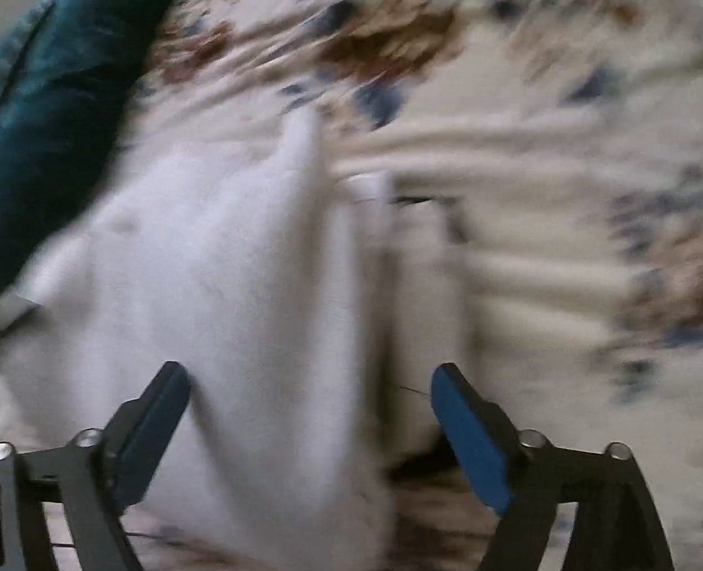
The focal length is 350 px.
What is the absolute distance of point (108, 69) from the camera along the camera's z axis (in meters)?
0.312

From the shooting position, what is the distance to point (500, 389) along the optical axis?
0.201m

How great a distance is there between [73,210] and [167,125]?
0.178m

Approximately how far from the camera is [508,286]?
0.206 m

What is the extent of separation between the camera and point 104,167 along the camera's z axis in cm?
34.1

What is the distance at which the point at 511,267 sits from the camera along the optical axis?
0.207 metres

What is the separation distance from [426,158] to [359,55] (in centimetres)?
12.0

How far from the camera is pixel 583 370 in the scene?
0.628 feet

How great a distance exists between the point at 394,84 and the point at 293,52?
0.108 meters

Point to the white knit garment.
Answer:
(250, 312)

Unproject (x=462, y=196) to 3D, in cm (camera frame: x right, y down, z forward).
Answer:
(7.5, -5.8, 21.7)

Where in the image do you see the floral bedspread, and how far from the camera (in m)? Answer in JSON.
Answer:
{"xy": [566, 159], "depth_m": 0.205}

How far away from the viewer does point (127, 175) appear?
302 mm

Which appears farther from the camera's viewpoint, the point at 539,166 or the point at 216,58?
the point at 216,58

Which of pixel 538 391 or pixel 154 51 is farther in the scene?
pixel 154 51

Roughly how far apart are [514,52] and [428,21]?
3.29 inches

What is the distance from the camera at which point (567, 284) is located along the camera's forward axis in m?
0.199

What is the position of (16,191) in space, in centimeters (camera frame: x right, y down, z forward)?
(-35.6, -9.8, 22.8)
